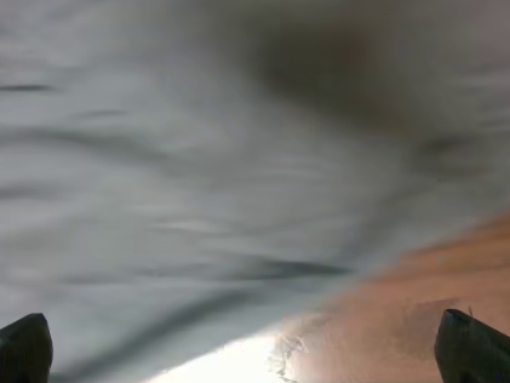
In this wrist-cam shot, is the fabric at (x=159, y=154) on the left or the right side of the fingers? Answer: left
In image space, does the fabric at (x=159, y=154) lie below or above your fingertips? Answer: above
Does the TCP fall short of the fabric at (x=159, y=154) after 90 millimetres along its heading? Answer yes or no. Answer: yes
